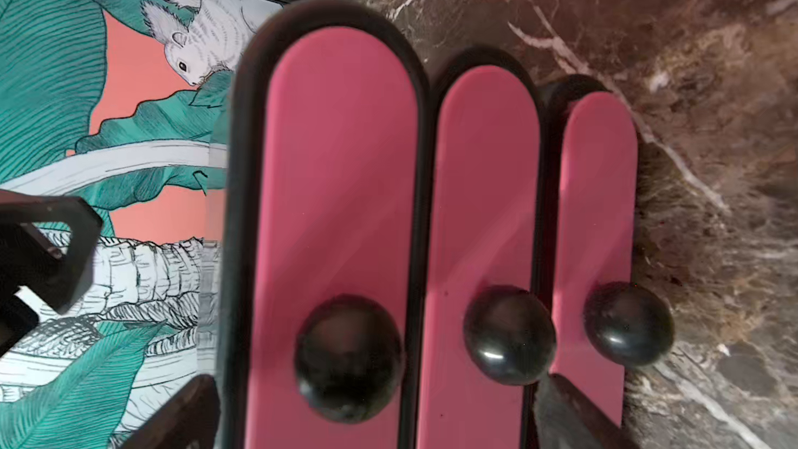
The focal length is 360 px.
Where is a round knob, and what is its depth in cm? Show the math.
Pixel: (347, 346)
Edge pixels: (294, 359), (402, 359)
Size in pixels = 402 − 294 = 108 px
Physical size ≈ 3.0 cm
Depth = focal length × physical size / size in pixels = 360 × 3.0 / 108 = 10.0 cm
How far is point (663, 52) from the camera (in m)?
0.17
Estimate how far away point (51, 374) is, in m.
0.56
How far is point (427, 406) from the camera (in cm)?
12.6
